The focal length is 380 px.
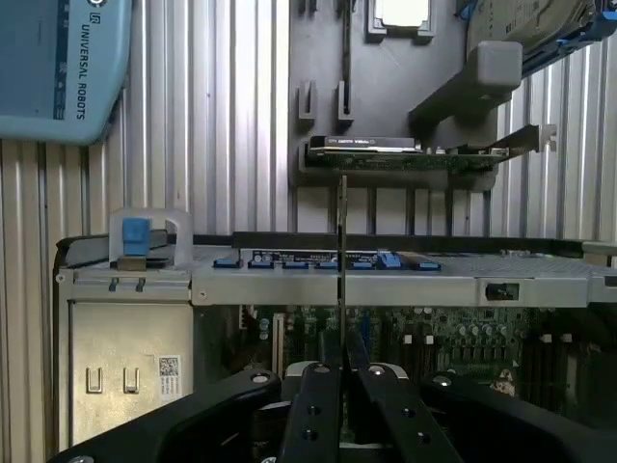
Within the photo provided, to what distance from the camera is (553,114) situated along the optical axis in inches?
15.30

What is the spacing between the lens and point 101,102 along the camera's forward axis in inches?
12.66

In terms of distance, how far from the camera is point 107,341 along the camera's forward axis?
206 millimetres

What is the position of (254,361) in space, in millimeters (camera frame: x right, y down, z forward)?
(-51, 118, 358)

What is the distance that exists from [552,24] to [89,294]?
1.093 feet

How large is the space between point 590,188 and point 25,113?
54.5 centimetres

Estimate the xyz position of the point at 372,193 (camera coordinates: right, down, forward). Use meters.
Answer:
(0.065, -0.043, 0.380)

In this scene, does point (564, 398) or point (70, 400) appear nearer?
point (70, 400)

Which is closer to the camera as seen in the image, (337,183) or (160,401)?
(160,401)

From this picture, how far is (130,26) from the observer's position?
35.8 centimetres

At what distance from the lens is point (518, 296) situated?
216 millimetres

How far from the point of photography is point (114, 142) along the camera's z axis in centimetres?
35.9

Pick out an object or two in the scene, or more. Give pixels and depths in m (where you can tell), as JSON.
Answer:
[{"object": "expansion card", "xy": [405, 155], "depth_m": 0.296}, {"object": "ram", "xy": [344, 251]}]

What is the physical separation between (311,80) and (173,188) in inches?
6.56

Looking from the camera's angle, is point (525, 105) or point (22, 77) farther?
point (525, 105)

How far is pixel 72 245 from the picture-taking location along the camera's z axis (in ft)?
0.67

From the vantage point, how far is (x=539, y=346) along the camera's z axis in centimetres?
37.2

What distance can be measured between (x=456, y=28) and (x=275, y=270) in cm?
30.8
